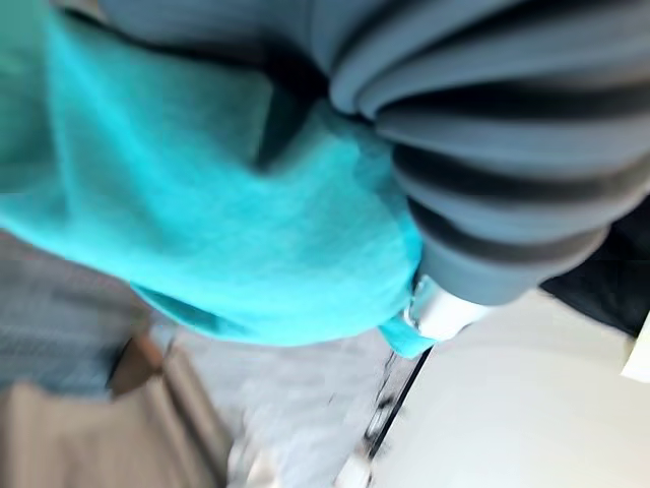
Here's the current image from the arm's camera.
**Question:** When you look at this picture and think about how far things are from the camera, which would you say is nearer, the spot at [518, 137] or the spot at [378, 288]?
**Answer:** The spot at [518, 137]

**Question:** Give me the range from the camera to the teal cloth near [204, 204]. Report lengths in centimeters. Roughly is fine.
**Answer:** 7 cm

**Question:** What's the distance from my viewpoint to the spot at [258, 209], in centimeters? Roughly is fine.
**Answer:** 7 cm

**Question:** Say the depth of the spot at [440, 127]. Report lengths in centimeters. Roughly is fine.
**Answer:** 5 cm

**Question:** How far away from the viewer does the spot at [622, 196] sit, in centimeters? Roughly is fine.
**Answer:** 5 cm

**Question:** What distance is the spot at [444, 205] from the camera at, in centimeters? Roughly is fine.
**Answer:** 6 cm

